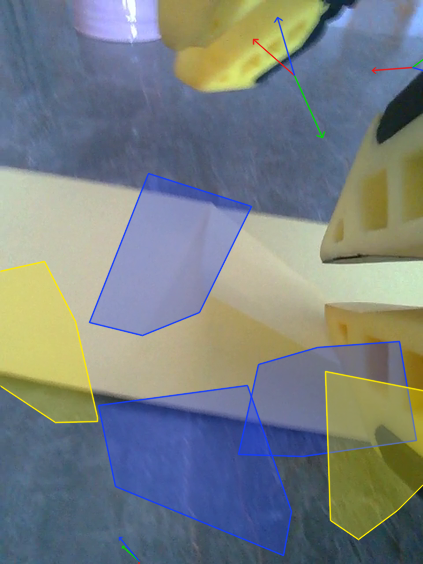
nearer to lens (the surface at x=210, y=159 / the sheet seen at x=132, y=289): sheet seen at x=132, y=289
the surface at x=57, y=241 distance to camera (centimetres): 13.5
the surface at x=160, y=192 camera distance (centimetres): 16.4
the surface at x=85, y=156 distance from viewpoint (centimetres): 18.1
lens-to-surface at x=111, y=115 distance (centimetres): 22.1
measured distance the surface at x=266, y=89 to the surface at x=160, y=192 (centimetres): 17.9
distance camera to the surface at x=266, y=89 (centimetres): 28.2
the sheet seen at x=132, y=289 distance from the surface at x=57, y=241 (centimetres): 4.0
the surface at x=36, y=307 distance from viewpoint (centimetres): 11.2
